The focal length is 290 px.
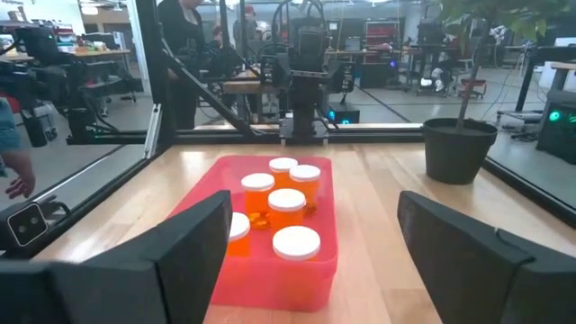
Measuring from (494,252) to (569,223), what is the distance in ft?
1.60

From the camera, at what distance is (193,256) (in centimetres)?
7.3

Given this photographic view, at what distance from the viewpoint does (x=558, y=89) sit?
306.9 cm

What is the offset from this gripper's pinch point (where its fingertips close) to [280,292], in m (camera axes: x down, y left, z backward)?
(0.104, 0.017, -0.163)

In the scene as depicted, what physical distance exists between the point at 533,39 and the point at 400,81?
4.29 meters

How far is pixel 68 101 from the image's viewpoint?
698mm

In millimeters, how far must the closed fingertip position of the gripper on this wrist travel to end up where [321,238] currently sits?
299

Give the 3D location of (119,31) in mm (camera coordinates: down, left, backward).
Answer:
(-1746, 2268, -3901)

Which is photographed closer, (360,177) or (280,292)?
(280,292)

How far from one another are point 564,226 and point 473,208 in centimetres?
10.9

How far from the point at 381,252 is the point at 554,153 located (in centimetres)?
333.0

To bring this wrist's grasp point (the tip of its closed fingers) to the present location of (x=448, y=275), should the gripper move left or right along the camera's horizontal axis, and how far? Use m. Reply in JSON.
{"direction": "right", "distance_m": 0.035}

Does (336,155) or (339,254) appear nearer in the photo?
(339,254)

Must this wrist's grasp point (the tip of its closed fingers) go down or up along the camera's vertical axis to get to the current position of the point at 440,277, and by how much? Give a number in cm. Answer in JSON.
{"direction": "down", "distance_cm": 1.7}

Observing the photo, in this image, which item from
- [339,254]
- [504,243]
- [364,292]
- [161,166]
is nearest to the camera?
[504,243]

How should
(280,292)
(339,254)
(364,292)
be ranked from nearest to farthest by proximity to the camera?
(280,292) → (364,292) → (339,254)

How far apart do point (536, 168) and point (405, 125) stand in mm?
2373

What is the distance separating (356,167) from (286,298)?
1.260ft

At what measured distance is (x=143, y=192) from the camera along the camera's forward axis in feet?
1.73

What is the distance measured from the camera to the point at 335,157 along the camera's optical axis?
0.68m

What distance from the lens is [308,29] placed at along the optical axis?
22.45 inches

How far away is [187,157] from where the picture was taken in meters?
0.69

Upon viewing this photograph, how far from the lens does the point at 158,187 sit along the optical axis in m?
0.54

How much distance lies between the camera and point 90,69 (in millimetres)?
761

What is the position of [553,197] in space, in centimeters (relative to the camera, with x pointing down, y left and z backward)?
(5.5, -40.5, -44.0)

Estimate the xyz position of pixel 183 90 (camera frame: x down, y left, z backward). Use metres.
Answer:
(-0.189, 0.278, -0.778)

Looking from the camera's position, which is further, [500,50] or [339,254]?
[500,50]
